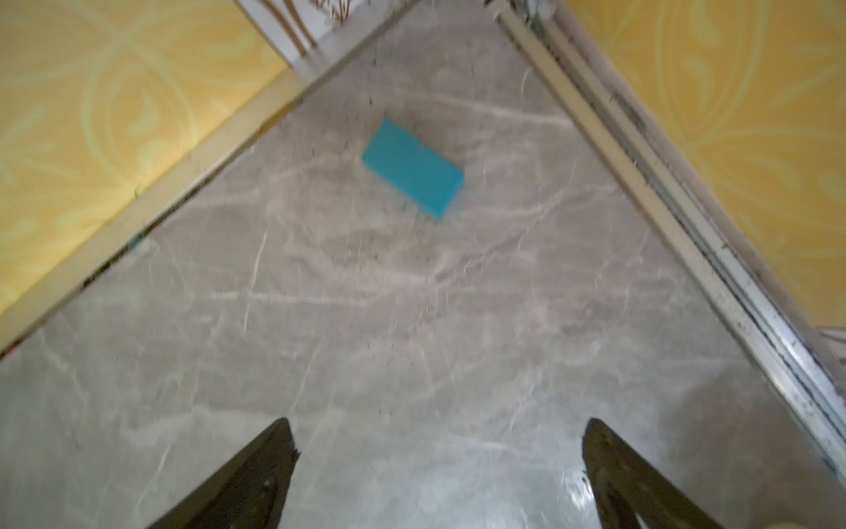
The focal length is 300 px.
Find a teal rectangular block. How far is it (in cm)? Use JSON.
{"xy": [427, 179], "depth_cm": 18.3}
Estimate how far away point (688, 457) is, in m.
0.181
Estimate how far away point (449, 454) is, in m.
0.193
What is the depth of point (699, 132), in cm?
20.3
